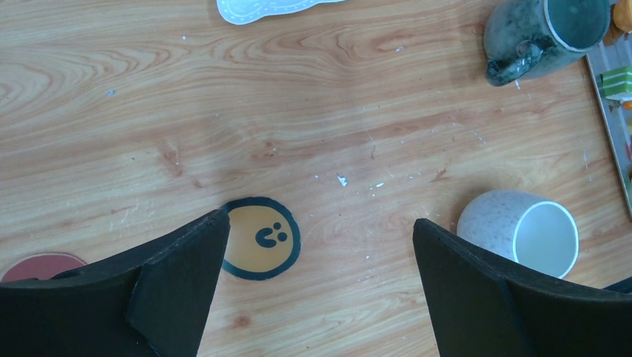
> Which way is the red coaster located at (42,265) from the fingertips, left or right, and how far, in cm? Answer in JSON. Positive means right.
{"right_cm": -24.3}
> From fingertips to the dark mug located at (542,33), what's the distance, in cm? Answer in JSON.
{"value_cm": 30.2}
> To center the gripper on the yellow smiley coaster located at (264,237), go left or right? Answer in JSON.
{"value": "left"}
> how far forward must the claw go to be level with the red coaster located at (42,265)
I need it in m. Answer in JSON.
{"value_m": 0.035}
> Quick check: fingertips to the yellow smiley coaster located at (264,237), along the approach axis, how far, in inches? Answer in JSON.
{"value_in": 3.2}
